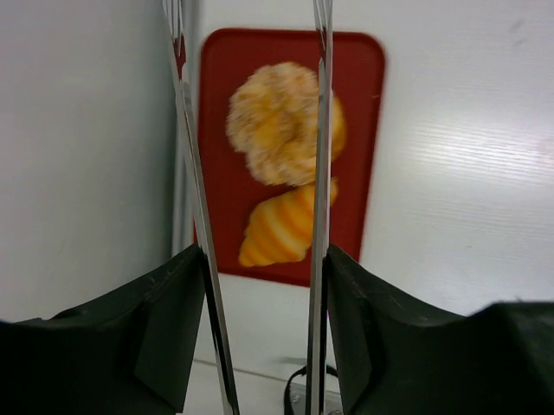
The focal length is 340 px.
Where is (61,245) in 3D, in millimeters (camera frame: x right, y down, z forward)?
(-225, 39, 345)

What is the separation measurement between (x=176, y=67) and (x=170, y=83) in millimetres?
28

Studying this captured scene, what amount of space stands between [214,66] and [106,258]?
0.899 ft

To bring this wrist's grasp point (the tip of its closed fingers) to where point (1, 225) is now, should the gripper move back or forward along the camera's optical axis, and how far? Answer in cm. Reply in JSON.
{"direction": "forward", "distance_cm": 12.9}

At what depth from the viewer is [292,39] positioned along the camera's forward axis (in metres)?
0.389

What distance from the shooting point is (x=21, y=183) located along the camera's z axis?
0.950 ft

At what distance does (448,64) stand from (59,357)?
0.423 m

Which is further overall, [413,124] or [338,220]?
[338,220]

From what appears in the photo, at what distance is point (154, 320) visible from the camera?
0.087 meters

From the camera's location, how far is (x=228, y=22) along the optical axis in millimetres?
398

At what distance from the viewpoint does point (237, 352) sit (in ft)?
1.608

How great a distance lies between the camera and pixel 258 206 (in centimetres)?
41.5

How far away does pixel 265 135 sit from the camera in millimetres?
347

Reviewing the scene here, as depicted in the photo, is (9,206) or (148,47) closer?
(9,206)

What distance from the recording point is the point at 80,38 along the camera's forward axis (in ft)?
1.060

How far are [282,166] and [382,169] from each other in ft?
0.427

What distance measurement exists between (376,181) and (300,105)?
0.463ft

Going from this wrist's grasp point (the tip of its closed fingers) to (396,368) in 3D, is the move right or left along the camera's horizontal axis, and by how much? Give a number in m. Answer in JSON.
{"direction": "right", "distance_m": 0.027}

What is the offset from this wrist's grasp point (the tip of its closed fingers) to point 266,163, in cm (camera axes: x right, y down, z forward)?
(-0.8, -6.4, 20.3)

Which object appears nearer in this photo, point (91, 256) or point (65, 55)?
point (65, 55)

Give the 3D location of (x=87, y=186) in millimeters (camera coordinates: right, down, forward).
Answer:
(-209, -24, 366)

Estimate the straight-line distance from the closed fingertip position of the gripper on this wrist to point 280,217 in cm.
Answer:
24.4

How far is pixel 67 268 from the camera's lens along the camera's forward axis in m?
0.360

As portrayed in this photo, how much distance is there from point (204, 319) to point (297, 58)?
0.372 metres

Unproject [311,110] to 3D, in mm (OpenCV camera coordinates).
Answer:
(30, -95, 329)

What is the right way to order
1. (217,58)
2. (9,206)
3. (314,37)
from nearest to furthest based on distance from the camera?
(9,206)
(314,37)
(217,58)

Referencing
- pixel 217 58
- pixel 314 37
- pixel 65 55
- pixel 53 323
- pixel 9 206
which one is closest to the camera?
pixel 53 323
